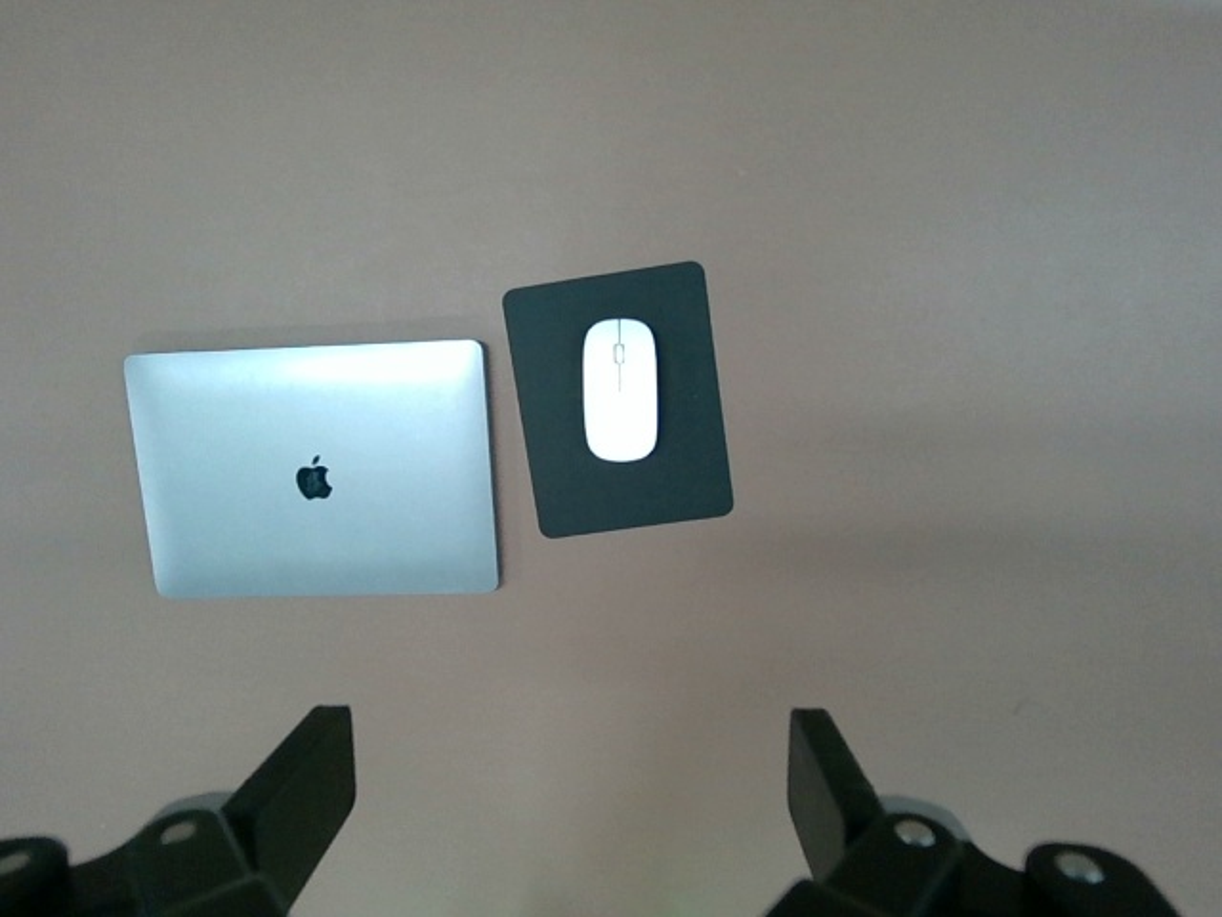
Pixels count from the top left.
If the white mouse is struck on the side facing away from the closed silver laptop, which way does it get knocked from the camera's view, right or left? left
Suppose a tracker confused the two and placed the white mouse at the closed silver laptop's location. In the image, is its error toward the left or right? left
